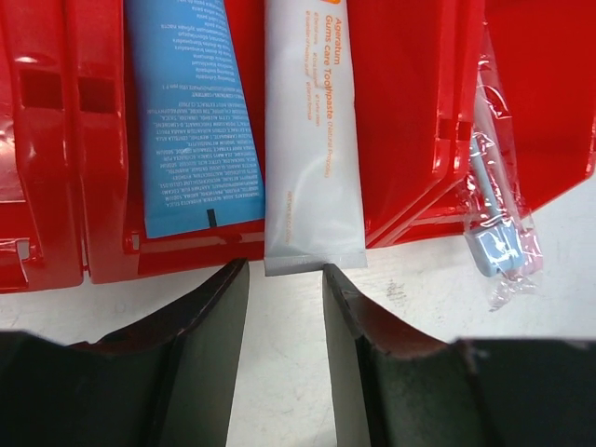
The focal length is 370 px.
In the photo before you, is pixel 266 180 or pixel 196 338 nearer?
pixel 196 338

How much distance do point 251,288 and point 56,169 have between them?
13.0 centimetres

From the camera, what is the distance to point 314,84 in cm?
14.0

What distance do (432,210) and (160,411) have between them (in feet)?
0.531

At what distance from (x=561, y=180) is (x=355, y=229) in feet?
0.446

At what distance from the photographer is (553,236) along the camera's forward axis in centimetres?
34.2

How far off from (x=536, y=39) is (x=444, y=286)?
167mm

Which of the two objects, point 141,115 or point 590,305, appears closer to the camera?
point 141,115

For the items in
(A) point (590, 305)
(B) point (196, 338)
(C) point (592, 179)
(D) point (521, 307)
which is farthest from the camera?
(A) point (590, 305)

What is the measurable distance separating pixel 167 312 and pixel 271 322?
0.118 metres

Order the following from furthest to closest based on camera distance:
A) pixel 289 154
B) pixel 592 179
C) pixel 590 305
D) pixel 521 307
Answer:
pixel 590 305 > pixel 592 179 > pixel 521 307 > pixel 289 154

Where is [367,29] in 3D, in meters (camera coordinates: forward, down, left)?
(0.149, -0.081, -0.029)

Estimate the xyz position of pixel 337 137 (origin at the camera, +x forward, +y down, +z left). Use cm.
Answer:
(14.4, -3.5, -1.6)

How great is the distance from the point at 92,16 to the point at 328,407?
233 millimetres

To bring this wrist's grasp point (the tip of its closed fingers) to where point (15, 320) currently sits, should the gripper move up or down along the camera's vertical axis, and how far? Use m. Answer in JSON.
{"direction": "down", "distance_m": 0.020}

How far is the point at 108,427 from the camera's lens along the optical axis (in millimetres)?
50

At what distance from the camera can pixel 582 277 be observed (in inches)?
15.14

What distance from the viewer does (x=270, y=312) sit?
202mm

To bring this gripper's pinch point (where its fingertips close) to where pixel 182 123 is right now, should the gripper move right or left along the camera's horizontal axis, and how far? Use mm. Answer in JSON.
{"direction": "left", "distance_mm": 32}

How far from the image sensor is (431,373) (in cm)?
3.6

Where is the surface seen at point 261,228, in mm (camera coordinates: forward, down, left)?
(140, 0, 13)

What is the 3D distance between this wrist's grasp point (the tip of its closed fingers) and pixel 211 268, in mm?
48

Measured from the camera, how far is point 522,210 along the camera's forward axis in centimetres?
20.3

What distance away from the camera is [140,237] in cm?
11.7

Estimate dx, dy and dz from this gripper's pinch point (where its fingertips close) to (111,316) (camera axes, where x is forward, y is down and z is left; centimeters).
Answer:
(1.2, 2.2, 7.7)

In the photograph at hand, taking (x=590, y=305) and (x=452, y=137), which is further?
(x=590, y=305)

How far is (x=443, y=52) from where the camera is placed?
0.416 ft
